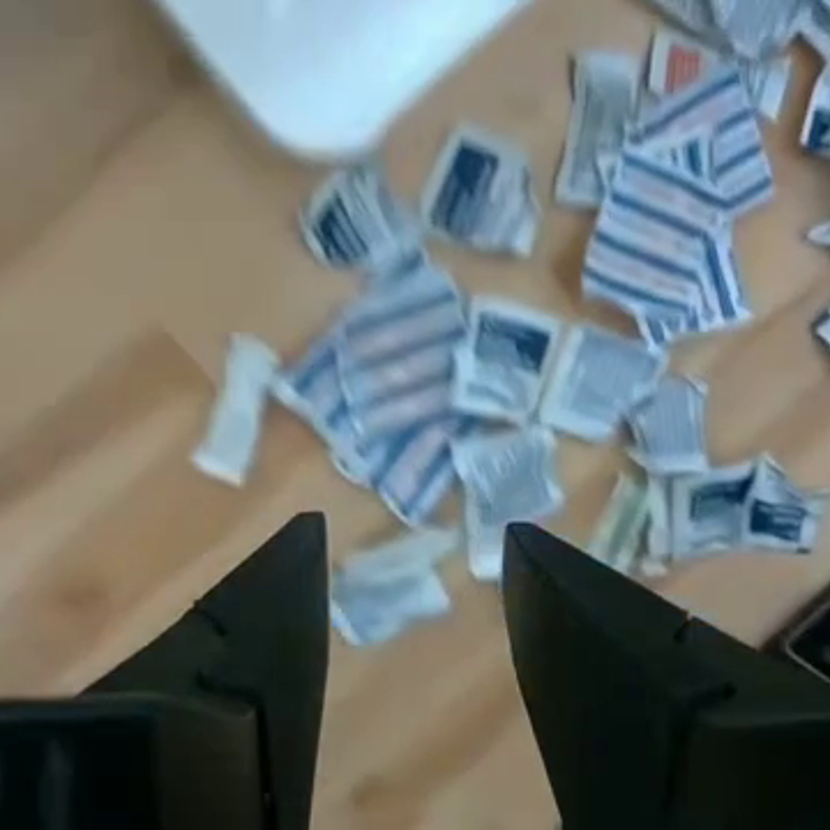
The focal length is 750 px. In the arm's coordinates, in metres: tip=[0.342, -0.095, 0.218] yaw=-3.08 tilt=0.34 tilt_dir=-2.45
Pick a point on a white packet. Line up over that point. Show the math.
White packet: at (229, 446)
Going straight down, the gripper lands at: (247, 396)
Offset right in the image ≈ -0.007 m
Offset up in the image ≈ -0.021 m
Image right, in the arm's axes = (cos(yaw), sin(yaw)) = (cos(-3.08), sin(-3.08)) = (-0.998, -0.062)
Image up, in the arm's axes = (-sin(yaw), cos(yaw)) = (0.062, -0.998)
Move = offset right × image right + offset up × image up = -0.007 × (-0.998, -0.062) + (-0.021) × (0.062, -0.998) = (0.006, 0.021) m
New position = tip + move = (0.342, -0.095) + (0.006, 0.021) = (0.348, -0.074) m
Distance to move = √(0.006² + 0.021²) = 0.022 m
Lined up already (within 0.02 m)? 0.022 ≥ 0.02, so no
